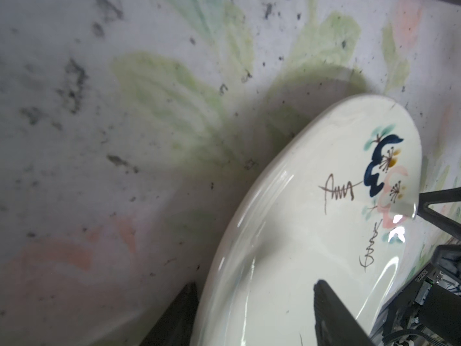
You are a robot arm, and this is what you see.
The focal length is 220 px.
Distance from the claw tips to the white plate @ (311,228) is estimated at 0.049 m.
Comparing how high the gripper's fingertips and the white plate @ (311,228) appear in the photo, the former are lower.
